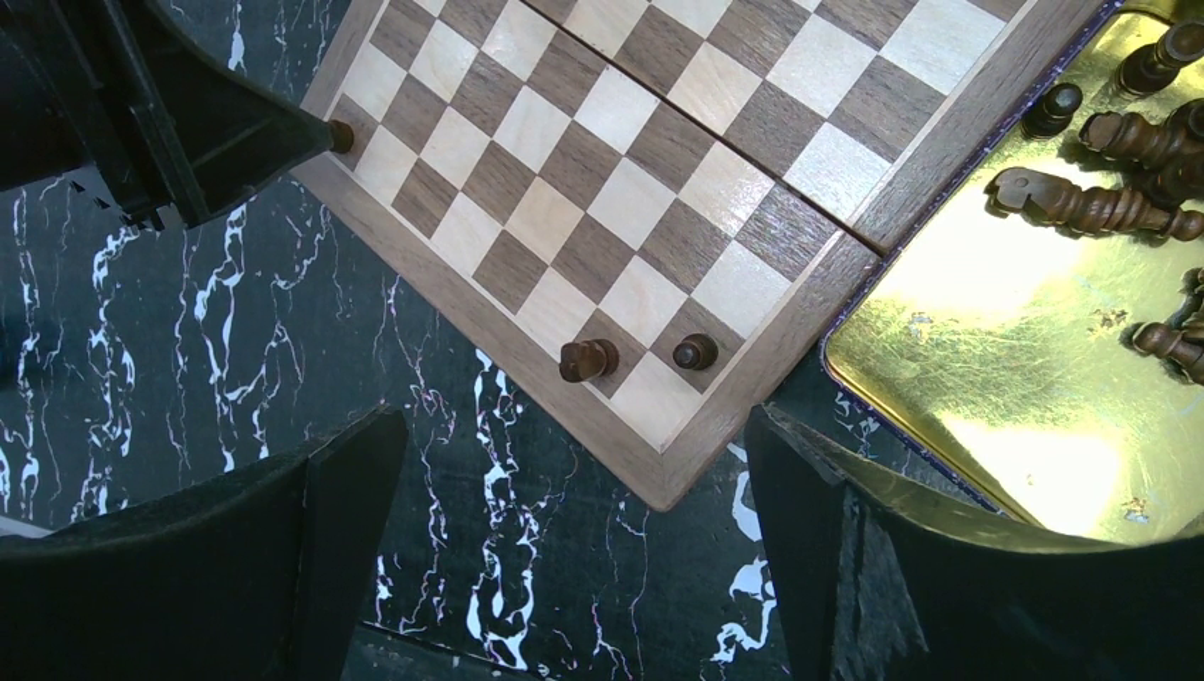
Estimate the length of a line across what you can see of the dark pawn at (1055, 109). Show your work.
Physical span ≈ 2.3 cm
Edge pixels: (1029, 136), (1078, 87)
Span in pixels = √((1078 - 1029)² + (136 - 87)²) = 69 px
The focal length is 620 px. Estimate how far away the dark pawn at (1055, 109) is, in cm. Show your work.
Distance from the camera = focal length × physical span / span in pixels = 620 × 2.3 / 69 = 20.7 cm
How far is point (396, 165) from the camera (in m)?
0.314
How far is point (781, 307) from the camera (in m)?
0.250
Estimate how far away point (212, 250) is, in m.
0.400
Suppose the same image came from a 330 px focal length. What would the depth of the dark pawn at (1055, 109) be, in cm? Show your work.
Distance from the camera = focal length × physical span / span in pixels = 330 × 2.3 / 69 = 11.0 cm
